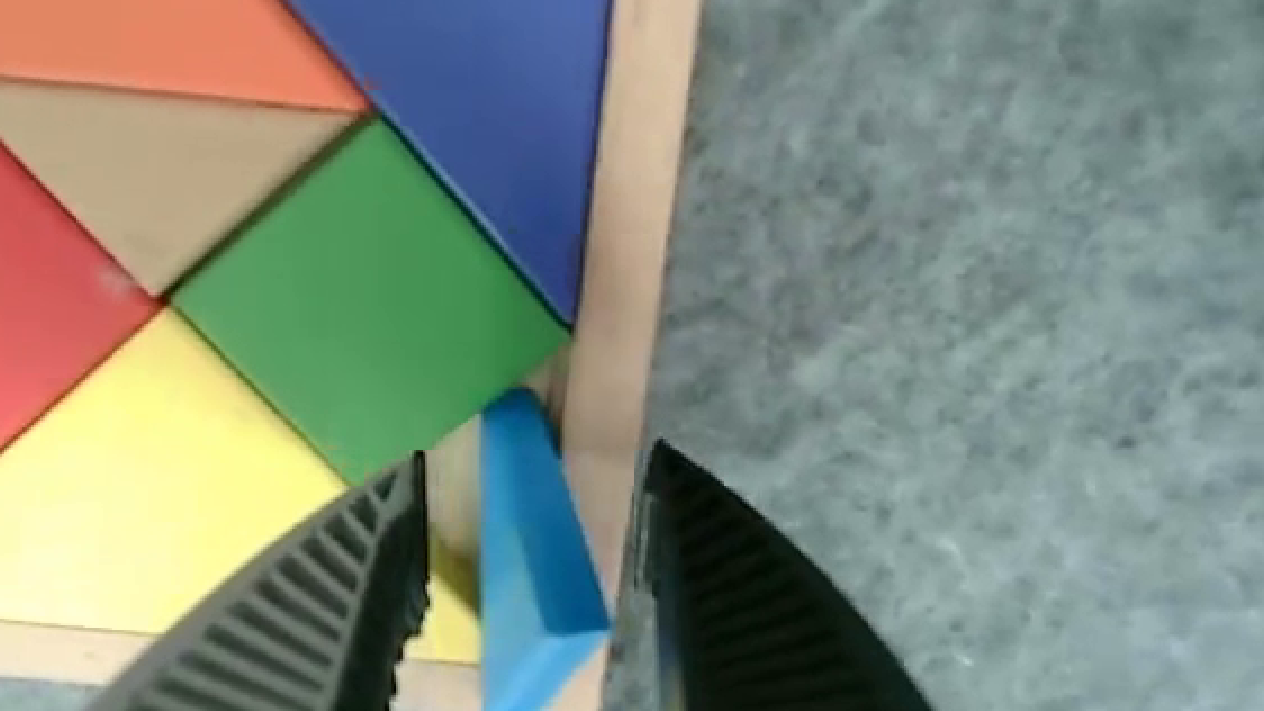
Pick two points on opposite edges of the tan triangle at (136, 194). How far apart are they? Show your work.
Real size ≈ 2.1 cm
Edges: (129, 273), (147, 96)
Apparent size = √((147 − 129)² + (273 − 96)²) = 178 px
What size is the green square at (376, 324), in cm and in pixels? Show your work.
Real size ≈ 3.5 cm
Edges: (272, 208), (463, 421)
Apparent size = √((463 − 272)² + (421 − 208)²) = 286 px
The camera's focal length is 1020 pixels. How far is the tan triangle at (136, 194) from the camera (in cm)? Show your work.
Depth = focal length × real size ÷ apparent size = 1020 × 2.1 ÷ 178 = 12.0 cm
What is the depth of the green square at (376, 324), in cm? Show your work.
Depth = focal length × real size ÷ apparent size = 1020 × 3.5 ÷ 286 = 12.5 cm
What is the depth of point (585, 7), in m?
0.106
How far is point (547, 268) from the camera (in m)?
0.120
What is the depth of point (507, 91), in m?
0.110
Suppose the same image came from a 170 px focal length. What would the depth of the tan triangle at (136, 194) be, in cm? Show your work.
Depth = focal length × real size ÷ apparent size = 170 × 2.1 ÷ 178 = 2.0 cm
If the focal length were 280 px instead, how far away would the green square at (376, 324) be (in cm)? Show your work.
Depth = focal length × real size ÷ apparent size = 280 × 3.5 ÷ 286 = 3.4 cm
